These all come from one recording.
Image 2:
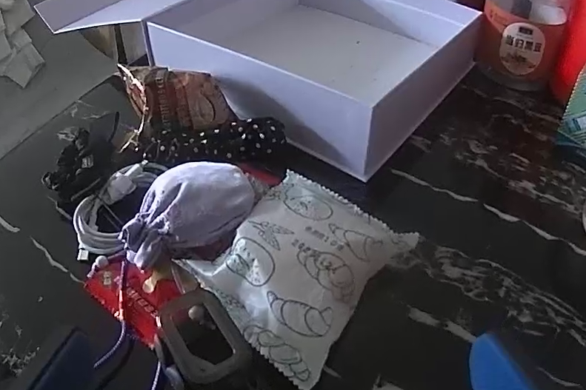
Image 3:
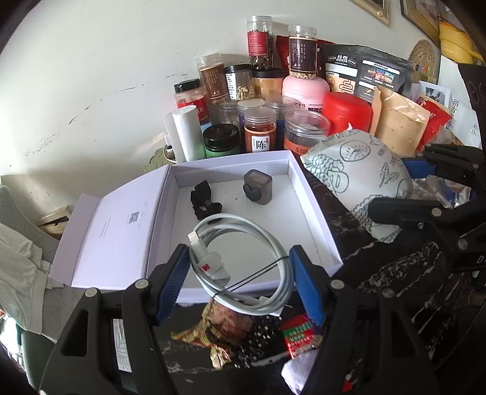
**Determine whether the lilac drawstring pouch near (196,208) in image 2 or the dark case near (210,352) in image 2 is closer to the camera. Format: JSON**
{"estimate": "dark case"}

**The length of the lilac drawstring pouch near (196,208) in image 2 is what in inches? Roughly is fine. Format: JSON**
{"estimate_in": 3}

